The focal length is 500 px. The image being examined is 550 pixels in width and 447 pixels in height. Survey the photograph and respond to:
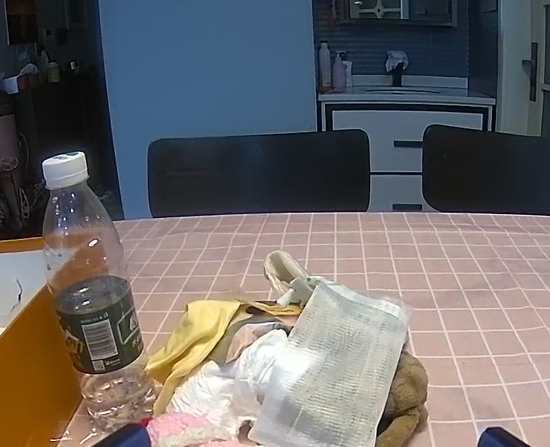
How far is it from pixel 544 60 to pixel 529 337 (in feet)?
5.652

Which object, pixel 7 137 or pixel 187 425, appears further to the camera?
pixel 7 137

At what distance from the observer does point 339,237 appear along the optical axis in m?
0.752

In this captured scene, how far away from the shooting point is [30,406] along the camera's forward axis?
36.2cm

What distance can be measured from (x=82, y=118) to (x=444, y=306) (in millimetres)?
3372

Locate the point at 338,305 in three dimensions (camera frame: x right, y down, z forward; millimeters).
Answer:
(50, 64, 391)

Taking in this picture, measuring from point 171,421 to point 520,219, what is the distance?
69.1 cm

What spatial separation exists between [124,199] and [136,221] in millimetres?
1505

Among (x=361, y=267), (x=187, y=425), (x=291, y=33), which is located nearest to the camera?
(x=187, y=425)

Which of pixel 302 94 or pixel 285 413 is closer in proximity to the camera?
pixel 285 413

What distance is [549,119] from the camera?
1750mm

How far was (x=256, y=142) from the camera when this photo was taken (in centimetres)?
93.6

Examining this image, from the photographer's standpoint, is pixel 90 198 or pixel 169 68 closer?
pixel 90 198

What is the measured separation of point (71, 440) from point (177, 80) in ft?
6.232

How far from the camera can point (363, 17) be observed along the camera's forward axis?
97.11 inches

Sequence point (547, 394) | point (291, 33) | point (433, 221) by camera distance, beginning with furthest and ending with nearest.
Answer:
point (291, 33) → point (433, 221) → point (547, 394)

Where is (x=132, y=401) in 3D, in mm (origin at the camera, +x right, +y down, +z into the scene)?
(-122, 146, 397)

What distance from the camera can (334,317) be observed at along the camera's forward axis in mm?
386

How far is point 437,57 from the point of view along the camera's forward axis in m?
2.505

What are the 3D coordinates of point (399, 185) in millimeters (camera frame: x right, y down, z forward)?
(555, -180, 2240)

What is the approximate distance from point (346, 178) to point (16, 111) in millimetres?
2691

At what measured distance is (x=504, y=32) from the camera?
1897 millimetres

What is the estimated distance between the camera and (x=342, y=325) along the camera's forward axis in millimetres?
380
